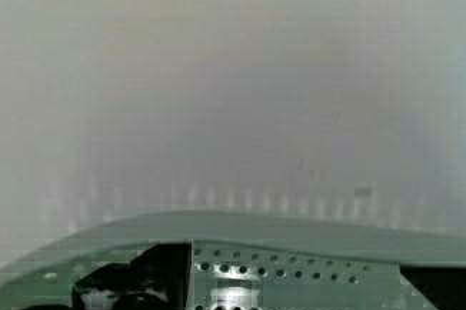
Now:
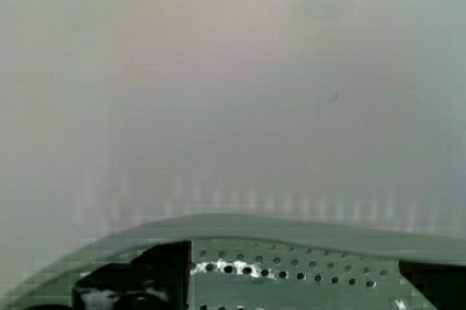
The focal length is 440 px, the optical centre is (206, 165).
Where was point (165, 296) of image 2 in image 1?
on the gripper
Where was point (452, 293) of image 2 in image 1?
on the gripper
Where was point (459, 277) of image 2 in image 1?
on the gripper
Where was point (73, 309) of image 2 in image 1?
on the gripper
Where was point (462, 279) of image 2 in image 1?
on the gripper
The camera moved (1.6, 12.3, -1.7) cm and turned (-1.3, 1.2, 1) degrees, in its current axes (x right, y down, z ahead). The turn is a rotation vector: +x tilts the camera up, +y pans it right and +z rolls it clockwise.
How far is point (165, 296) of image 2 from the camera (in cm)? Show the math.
Same point in image 1: it moves with the camera, so can't triangulate
Depth by eye ≈ 11.1 cm
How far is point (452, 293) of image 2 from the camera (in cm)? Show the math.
Same point in image 1: it moves with the camera, so can't triangulate
Depth by eye ≈ 13.7 cm
